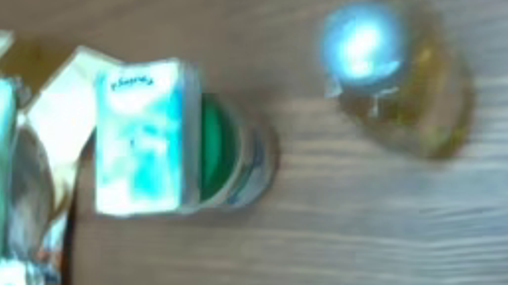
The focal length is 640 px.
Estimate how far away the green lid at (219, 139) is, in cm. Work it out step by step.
Actual span ~ 4.6 cm
Edge pixels: (218, 191), (220, 106)
Apparent span = sqrt((220 - 218)**2 + (191 - 106)**2) = 85 px
Depth = focal length * actual span / apparent span = 640 * 4.6 / 85 = 34.6 cm
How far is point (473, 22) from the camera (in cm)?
36.1
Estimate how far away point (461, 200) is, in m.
0.357
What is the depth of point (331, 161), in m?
0.392
